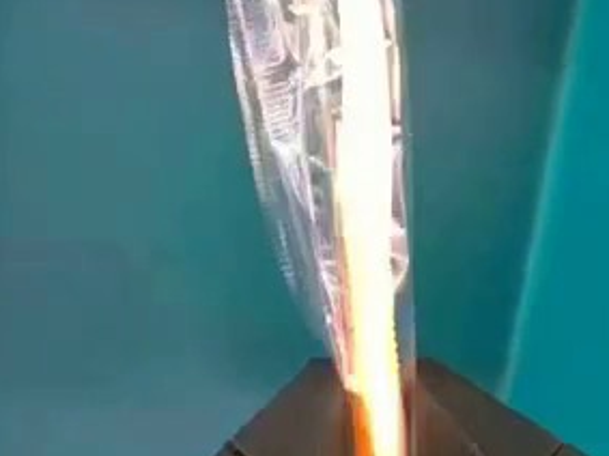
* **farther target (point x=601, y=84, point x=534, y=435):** Point x=601, y=84.
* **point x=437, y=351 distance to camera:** 0.15 metres.
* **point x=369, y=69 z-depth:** 0.10 metres.
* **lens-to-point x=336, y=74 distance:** 0.10 metres.
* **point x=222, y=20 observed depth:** 0.15 metres.
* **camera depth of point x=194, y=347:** 0.16 metres.
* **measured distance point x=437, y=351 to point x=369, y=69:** 0.08 metres.
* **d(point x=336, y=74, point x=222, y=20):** 0.06 metres.
